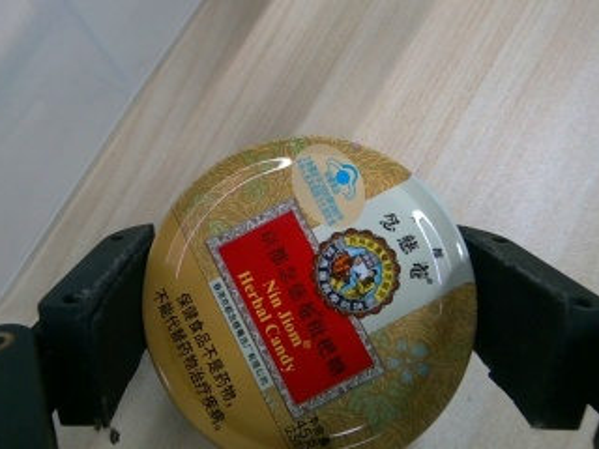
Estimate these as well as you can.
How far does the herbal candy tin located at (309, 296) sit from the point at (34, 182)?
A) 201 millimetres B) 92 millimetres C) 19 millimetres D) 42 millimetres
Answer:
B
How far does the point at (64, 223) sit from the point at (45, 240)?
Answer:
7 millimetres.
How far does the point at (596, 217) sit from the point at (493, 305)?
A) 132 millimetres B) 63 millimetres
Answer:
B
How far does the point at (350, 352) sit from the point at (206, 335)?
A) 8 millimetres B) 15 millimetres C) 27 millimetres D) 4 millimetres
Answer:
C
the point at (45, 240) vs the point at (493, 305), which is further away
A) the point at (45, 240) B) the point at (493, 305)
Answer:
A
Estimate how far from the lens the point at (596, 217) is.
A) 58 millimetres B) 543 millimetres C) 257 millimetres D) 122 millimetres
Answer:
D
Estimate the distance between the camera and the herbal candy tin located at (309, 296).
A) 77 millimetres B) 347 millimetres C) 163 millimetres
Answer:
A
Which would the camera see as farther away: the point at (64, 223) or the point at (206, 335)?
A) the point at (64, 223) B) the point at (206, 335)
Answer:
A
